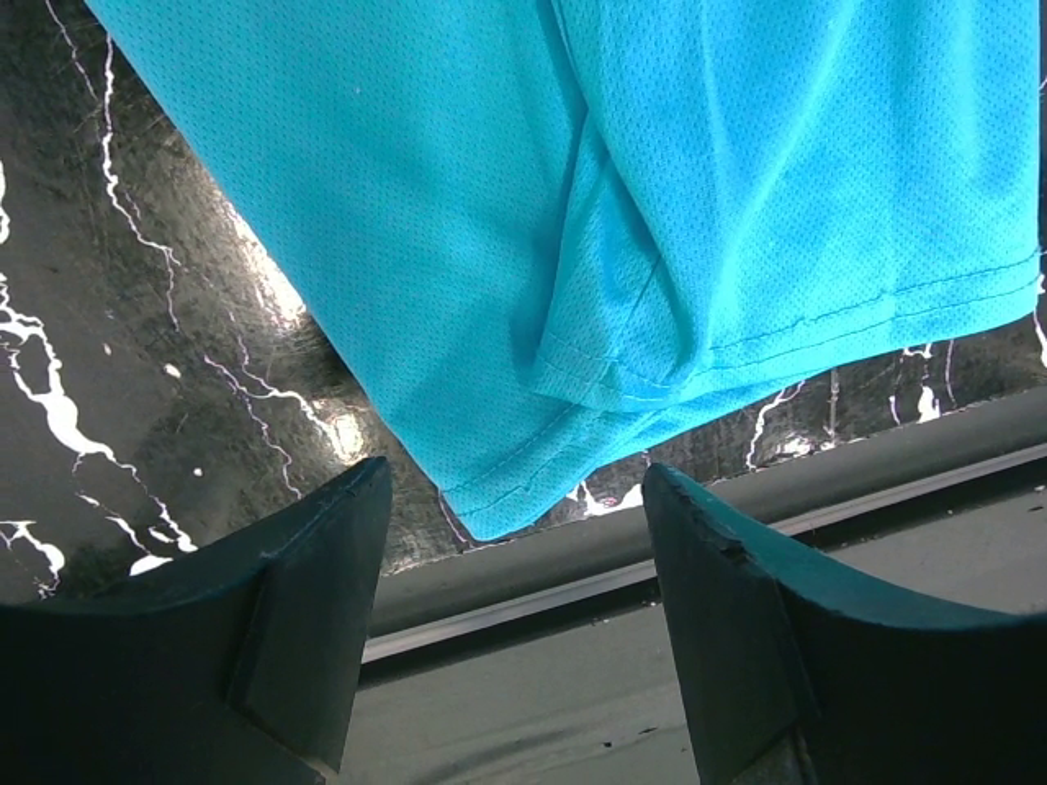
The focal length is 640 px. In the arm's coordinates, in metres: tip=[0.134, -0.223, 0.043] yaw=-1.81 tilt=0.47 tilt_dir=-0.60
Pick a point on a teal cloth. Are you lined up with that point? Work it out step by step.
Teal cloth: at (573, 228)
Spot straight below the gripper: (504, 439)
Offset right in the picture ≈ 0.016 m
Offset up in the picture ≈ 0.054 m
Picture right, in the arm's axes = (cos(yaw), sin(yaw)) = (cos(-1.81), sin(-1.81)) = (-0.237, -0.972)
Picture up, in the arm's axes = (-sin(yaw), cos(yaw)) = (0.972, -0.237)
Move = offset right * picture right + offset up * picture up = 0.016 * (-0.237, -0.972) + 0.054 * (0.972, -0.237) = (0.049, -0.028) m
Target = tip + move = (0.134, -0.223) + (0.049, -0.028) = (0.183, -0.251) m
Length of the move = sqrt(0.049^2 + (-0.028)^2) = 0.056 m
Lined up (within 0.02 m)? 0.056 >= 0.02, so no
